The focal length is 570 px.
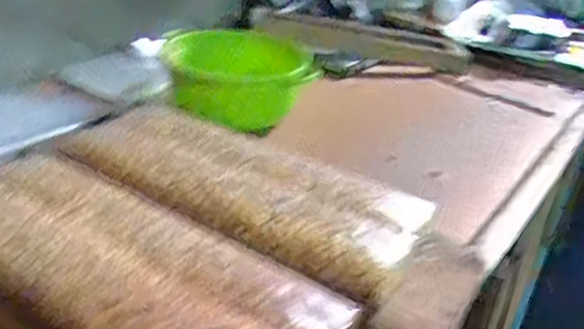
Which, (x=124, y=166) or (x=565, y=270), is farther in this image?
(x=565, y=270)

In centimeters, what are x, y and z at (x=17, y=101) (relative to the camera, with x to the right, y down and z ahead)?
(-41.6, -9.5, 86.9)

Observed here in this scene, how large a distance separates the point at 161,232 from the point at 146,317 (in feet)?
0.339

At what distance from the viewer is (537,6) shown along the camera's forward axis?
1.015m

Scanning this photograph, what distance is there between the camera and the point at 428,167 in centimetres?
117.8

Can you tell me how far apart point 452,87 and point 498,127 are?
0.107 m

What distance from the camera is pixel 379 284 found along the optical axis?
464mm

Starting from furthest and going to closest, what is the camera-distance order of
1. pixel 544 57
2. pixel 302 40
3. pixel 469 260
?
pixel 302 40, pixel 544 57, pixel 469 260

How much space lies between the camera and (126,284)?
1.383ft

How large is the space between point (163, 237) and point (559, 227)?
0.948m

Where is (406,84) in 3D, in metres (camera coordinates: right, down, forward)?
(0.215, -0.151, 1.081)

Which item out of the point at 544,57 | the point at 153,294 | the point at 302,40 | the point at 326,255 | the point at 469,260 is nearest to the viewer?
the point at 153,294

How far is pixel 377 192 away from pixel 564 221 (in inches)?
30.15

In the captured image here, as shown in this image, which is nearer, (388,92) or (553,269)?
(388,92)

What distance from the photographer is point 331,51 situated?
45.39 inches

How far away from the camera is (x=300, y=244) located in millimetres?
492

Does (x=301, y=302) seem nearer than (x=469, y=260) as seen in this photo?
Yes

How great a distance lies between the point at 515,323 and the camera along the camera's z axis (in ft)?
4.316

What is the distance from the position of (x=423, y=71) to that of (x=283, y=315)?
0.753 meters

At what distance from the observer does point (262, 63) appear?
93.6 centimetres

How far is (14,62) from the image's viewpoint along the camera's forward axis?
867 millimetres

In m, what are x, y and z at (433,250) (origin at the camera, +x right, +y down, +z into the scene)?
(0.133, 0.080, 0.539)

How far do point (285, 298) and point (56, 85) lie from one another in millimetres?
634
